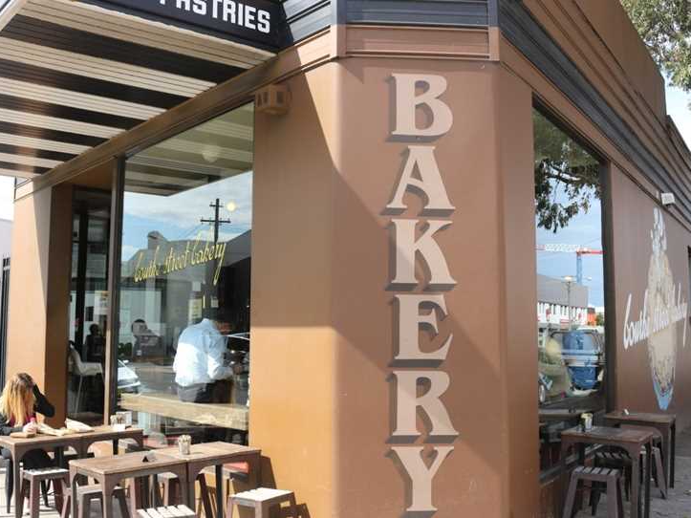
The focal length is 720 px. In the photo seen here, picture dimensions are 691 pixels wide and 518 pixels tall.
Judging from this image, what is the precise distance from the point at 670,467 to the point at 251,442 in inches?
186

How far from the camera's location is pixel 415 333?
4662 mm

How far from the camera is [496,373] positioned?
4743 millimetres

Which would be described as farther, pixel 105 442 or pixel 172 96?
pixel 105 442

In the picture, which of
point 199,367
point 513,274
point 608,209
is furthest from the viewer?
point 608,209

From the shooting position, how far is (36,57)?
4982 millimetres

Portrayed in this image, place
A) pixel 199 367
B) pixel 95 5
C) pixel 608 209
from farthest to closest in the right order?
pixel 608 209, pixel 199 367, pixel 95 5

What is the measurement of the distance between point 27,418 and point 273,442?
2.78 meters

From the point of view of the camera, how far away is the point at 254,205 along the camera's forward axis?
5.36 metres

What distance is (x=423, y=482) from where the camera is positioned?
4565 mm

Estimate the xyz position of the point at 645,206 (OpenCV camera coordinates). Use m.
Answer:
(3.95, -0.69, 9.52)

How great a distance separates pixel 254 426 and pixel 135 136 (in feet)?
10.7

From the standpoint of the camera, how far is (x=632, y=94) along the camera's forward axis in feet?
29.0

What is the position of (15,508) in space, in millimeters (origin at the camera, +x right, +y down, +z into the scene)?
(-2607, 1976, 5615)

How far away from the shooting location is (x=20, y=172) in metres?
8.70

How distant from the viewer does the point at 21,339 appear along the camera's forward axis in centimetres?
936

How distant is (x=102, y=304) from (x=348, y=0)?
218 inches

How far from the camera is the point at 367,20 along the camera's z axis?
4.84 metres

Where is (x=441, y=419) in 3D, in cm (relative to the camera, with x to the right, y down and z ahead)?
(61, 103, 463)

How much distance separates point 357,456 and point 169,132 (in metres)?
3.50

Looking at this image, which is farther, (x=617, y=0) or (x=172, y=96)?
(x=617, y=0)

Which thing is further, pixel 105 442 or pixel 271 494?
pixel 105 442

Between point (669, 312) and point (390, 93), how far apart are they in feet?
25.5
